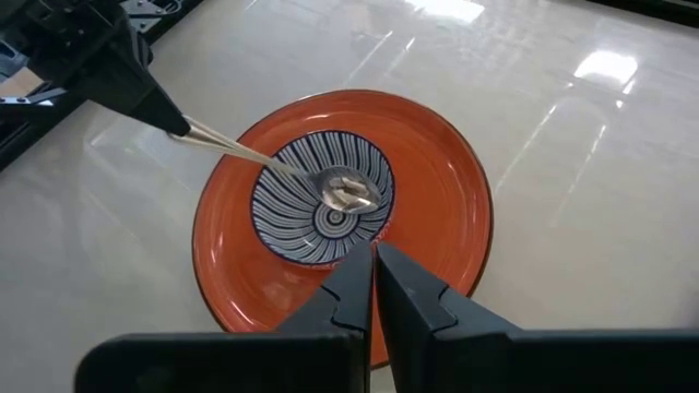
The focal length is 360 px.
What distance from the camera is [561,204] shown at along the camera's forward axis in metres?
0.31

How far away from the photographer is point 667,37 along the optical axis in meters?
0.36

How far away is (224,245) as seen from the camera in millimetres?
338

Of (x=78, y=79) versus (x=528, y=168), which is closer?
(x=78, y=79)

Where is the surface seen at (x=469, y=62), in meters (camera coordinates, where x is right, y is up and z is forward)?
(0.140, 0.154, 0.404)

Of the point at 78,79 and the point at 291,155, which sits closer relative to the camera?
the point at 78,79

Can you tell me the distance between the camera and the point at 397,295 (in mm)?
80

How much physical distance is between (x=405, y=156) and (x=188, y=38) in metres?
0.42

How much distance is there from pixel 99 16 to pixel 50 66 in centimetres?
4.0

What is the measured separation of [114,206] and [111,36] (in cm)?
26.8

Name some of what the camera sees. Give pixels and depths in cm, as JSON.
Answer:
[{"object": "metal spoon", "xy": [347, 190], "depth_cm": 31.7}]

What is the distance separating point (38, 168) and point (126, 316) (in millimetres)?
289

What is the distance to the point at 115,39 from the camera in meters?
0.22

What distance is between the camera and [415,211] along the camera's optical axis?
0.32m

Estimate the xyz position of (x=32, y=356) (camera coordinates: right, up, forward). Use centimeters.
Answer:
(-31.5, -16.0, 35.2)

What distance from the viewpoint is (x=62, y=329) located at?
36.0cm

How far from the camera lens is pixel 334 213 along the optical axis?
0.33m
